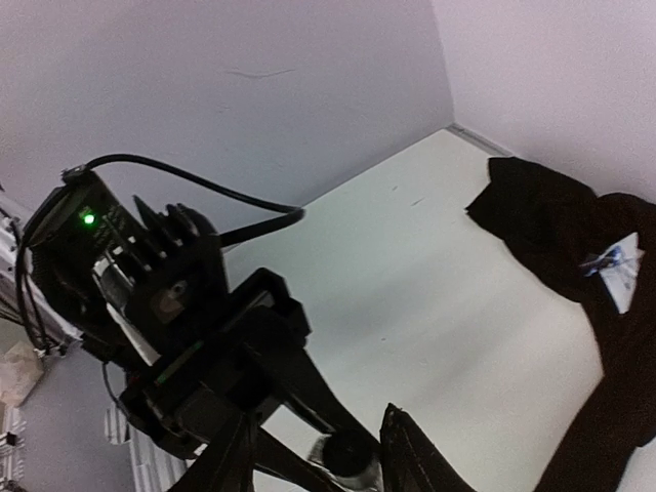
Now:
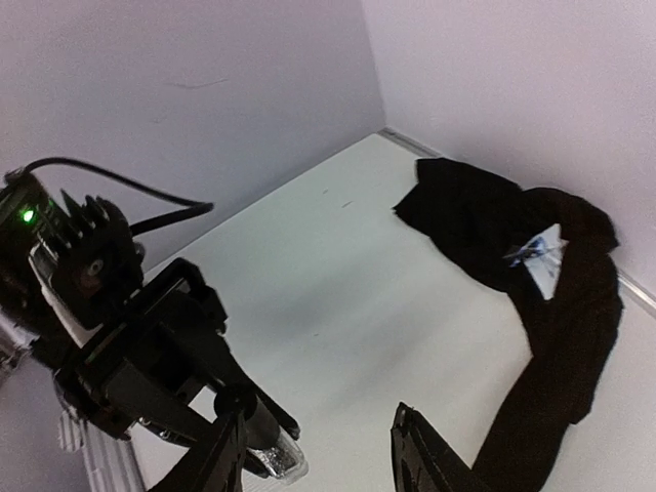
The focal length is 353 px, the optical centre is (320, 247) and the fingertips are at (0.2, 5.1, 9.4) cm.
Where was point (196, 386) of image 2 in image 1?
[272, 405]
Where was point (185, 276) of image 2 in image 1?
[268, 288]
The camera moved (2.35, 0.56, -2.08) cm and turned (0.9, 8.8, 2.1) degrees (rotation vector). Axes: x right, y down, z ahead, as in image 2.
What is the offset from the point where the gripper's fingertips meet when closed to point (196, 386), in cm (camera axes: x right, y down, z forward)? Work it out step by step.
In image 1: (272, 405)
Lens distortion: too large to triangulate
Depth ≈ 19.0 cm
Right of the camera ≈ -7.4 cm
Down from the camera ≈ 8.3 cm
From the fingertips = (right, down, depth) − fingertips = (-7.4, 8.3, 19.0) − (0.2, 5.1, 9.4) = (-7.6, 3.2, 9.6) cm
Between the fingers? no
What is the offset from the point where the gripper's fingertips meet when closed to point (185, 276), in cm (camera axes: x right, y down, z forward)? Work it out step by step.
In image 1: (268, 288)
Lens distortion: too large to triangulate
Depth ≈ 18.7 cm
Right of the camera ≈ -7.6 cm
Down from the camera ≈ 1.6 cm
From the fingertips = (right, down, depth) − fingertips = (-7.6, 1.6, 18.7) − (0.2, 5.1, 9.4) = (-7.8, -3.5, 9.3) cm
Between the fingers? no
